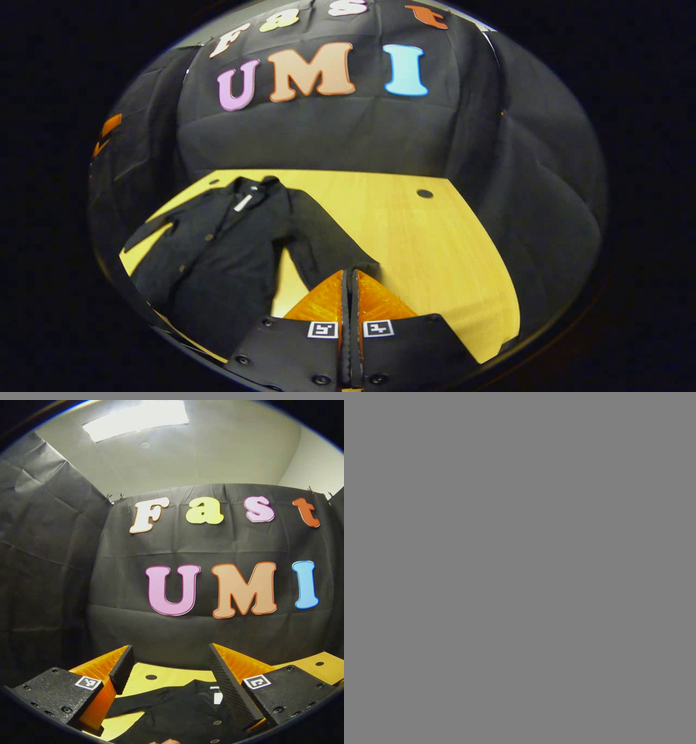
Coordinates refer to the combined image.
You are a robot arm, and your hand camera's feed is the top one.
| lens-to-black button-front garment seen at column 217, row 255 distance | 298 millimetres |
| the surface at column 386, row 282 to the yellow wooden bench seen at column 413, row 245 dist | 116 millimetres |
| farthest of the surface at column 386, row 282 and the yellow wooden bench seen at column 413, row 245 | The yellow wooden bench seen at column 413, row 245 |
